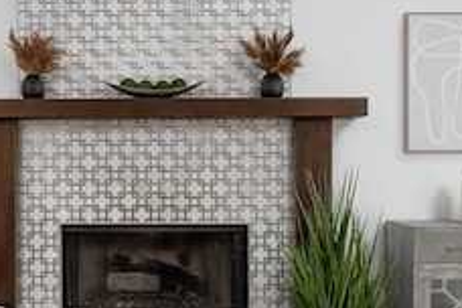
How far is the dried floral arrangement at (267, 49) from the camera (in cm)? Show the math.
Edge pixels: (241, 49), (305, 49)
Physical size ≈ 33.8 cm
Size in the image = 305 − 241 = 64 px
Focal length ≈ 680 px
Distance from the camera = focal length × physical size / size in the image = 680 × 33.8 / 64 = 359.1 cm
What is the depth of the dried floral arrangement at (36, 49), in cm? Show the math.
Edge pixels: (11, 51), (65, 51)
Physical size ≈ 28.7 cm
Size in the image = 65 − 11 = 54 px
Distance from the camera = focal length × physical size / size in the image = 680 × 28.7 / 54 = 361.4 cm
